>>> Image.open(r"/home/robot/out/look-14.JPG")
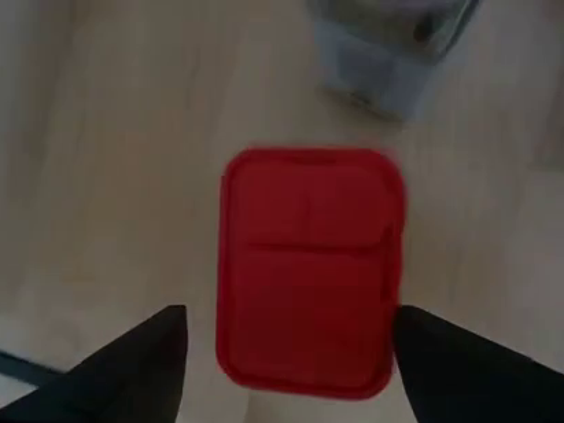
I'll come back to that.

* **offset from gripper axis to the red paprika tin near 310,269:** 5 millimetres right and 12 millimetres up
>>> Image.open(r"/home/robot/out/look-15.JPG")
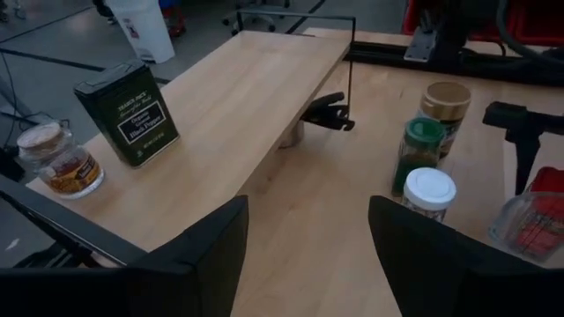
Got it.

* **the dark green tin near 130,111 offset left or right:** 143 millimetres left
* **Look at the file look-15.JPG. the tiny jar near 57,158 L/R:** left
